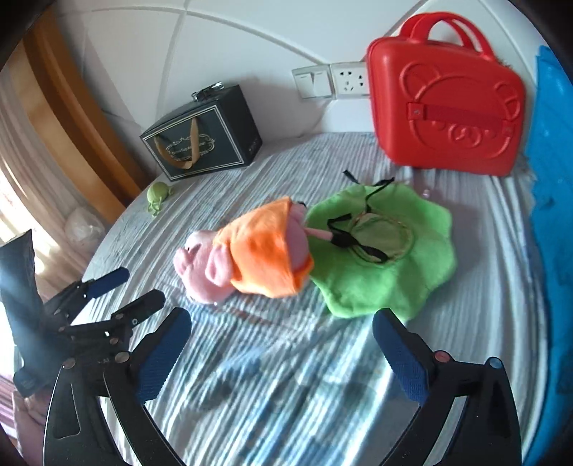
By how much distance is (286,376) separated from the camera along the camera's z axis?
213 mm

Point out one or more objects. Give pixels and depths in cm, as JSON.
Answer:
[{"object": "red toy suitcase", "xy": [448, 108], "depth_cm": 20.6}, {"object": "black gift bag", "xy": [204, 140], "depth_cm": 43.9}, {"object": "pink plush pig", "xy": [251, 258], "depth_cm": 21.9}]

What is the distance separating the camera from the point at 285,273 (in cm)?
20.9

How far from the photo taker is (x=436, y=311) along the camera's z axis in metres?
0.200

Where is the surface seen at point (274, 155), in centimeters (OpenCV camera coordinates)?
(-1.8, -20.6, 48.3)

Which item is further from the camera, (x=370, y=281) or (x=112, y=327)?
(x=370, y=281)

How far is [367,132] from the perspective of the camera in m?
0.440

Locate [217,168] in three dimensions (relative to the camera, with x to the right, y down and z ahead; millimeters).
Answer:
(-160, -188, 507)

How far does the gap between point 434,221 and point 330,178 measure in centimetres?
20.1

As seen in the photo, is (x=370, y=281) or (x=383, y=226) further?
(x=383, y=226)

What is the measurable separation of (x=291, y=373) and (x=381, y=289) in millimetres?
135

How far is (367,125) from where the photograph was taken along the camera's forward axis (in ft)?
1.404

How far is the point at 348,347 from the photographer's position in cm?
21.3

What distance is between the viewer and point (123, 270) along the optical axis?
0.657ft

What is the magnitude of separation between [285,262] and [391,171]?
11.02 inches

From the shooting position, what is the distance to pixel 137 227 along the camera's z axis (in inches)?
19.52

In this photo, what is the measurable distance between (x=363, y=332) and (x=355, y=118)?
44.2cm

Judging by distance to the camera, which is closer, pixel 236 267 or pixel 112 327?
pixel 112 327
